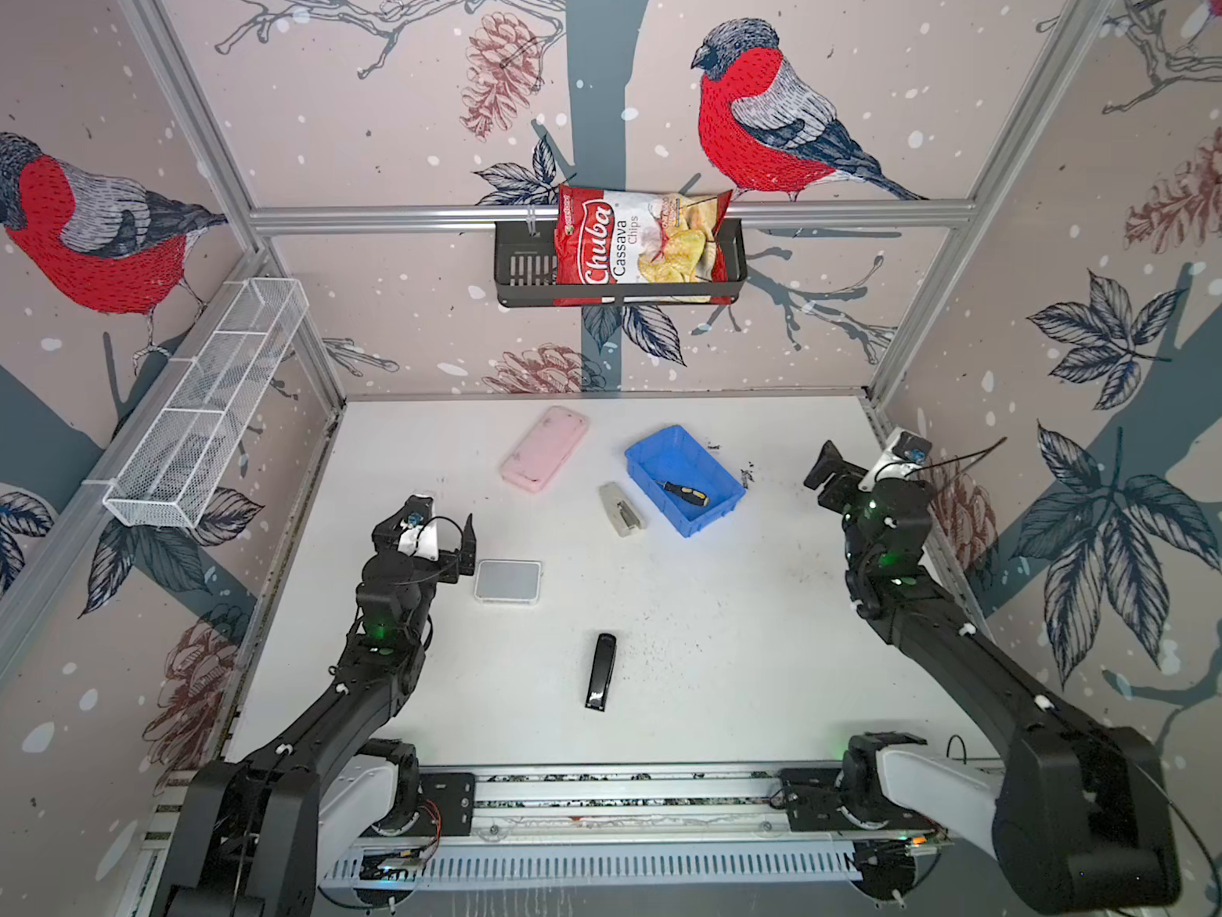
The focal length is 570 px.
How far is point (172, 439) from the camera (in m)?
0.738
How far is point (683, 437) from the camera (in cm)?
110.2
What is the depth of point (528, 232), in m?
0.928
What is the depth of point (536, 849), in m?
0.718
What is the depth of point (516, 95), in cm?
84.1
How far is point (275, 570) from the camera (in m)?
1.030
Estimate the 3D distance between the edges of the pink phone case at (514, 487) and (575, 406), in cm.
22.4
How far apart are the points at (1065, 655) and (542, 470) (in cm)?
84.0
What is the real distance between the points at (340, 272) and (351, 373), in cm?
25.1
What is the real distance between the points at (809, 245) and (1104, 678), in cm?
76.6
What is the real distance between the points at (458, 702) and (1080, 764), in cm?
70.9
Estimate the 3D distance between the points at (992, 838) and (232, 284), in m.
1.138
